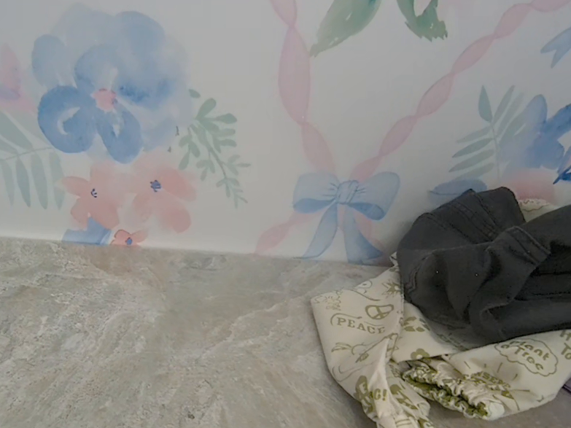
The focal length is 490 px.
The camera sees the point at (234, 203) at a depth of 23.1 in.
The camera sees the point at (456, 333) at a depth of 19.7 in.
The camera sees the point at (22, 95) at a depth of 17.8 in.
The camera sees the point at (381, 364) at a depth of 16.7 in.
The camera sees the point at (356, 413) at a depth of 16.3 in.
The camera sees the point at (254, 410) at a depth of 14.9 in.
